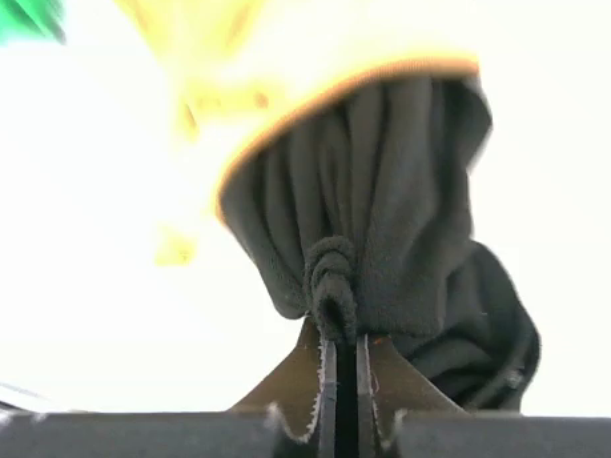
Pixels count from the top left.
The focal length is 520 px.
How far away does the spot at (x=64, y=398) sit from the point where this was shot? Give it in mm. 419
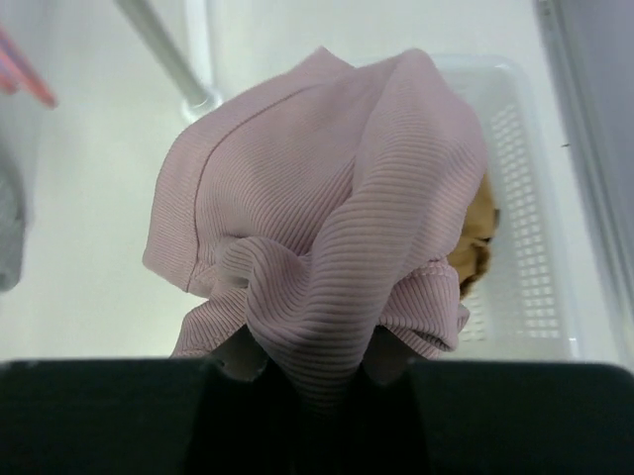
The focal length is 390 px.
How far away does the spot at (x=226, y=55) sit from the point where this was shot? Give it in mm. 532
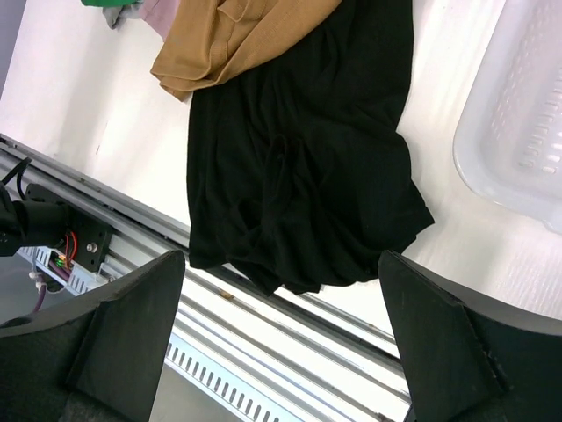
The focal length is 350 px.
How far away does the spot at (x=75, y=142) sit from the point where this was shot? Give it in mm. 515
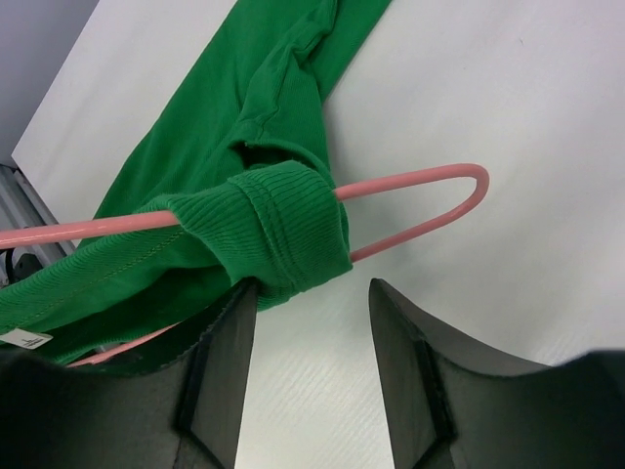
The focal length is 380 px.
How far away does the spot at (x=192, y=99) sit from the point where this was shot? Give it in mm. 334
